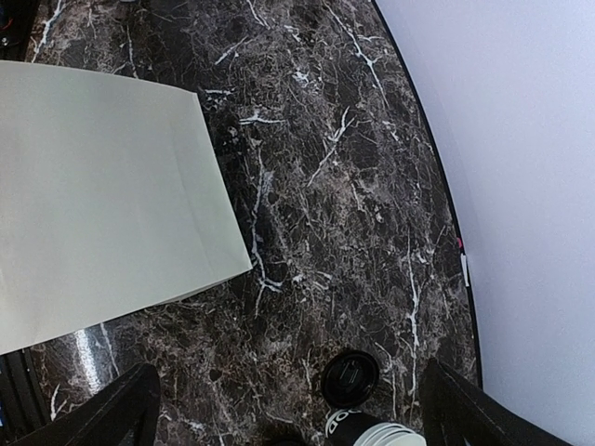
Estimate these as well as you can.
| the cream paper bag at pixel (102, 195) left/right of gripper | left |
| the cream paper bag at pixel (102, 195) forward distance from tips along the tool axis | 144 millimeters |
